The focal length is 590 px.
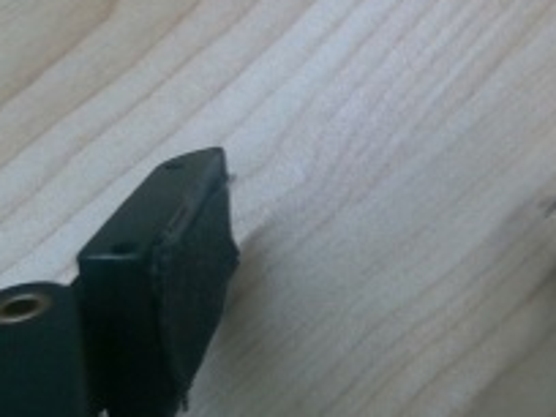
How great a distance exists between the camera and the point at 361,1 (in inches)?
5.19

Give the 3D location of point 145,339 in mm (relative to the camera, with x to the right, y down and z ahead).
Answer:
(-14, 15, 69)

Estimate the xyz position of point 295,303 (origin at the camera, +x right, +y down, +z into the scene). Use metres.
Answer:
(0.004, 0.017, 0.106)

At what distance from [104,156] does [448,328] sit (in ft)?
0.246

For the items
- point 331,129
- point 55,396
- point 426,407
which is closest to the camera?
point 55,396

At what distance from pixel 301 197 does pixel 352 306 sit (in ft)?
0.077

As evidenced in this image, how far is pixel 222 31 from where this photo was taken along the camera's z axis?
13.4 centimetres

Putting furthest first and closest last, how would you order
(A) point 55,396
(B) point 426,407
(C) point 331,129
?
1. (C) point 331,129
2. (B) point 426,407
3. (A) point 55,396

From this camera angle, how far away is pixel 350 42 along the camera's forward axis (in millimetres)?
128

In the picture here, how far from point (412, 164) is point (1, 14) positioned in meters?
0.101

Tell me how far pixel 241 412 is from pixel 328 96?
0.064m

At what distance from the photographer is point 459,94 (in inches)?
4.66

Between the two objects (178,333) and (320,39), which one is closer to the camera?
(178,333)

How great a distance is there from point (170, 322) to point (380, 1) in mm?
93

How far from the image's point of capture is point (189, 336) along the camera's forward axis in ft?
0.248

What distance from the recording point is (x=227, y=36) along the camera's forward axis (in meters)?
0.133

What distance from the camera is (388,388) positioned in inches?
3.82

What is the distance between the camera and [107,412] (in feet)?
0.238

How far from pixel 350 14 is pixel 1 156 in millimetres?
79

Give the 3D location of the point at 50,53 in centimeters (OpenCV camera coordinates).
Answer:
(-4.9, -3.4, 13.8)

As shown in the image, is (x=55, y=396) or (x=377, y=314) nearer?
(x=55, y=396)

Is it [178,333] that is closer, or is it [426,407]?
[178,333]

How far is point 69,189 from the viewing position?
12.2 centimetres
